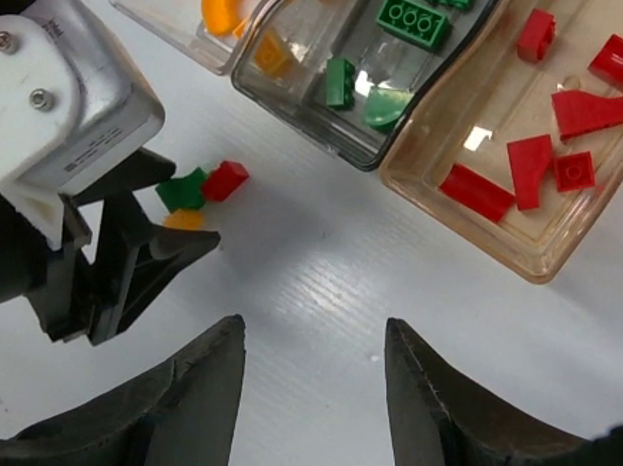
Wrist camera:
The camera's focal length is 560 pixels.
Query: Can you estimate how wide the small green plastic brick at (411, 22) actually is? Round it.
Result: around 2 cm
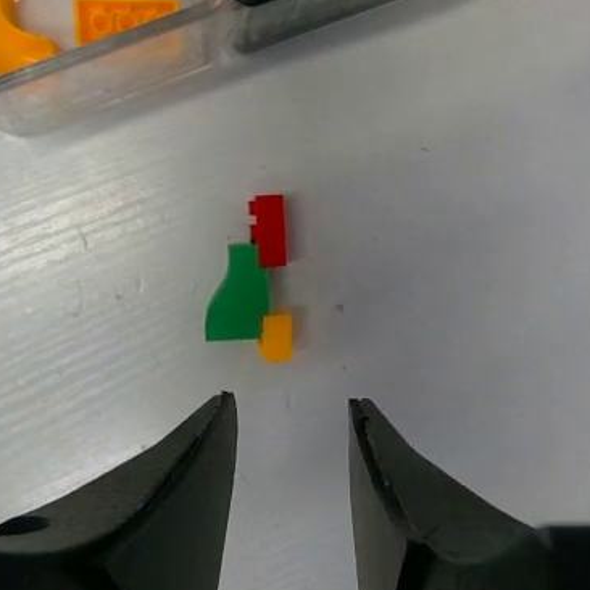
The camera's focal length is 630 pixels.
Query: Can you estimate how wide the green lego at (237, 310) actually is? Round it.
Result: around 2 cm
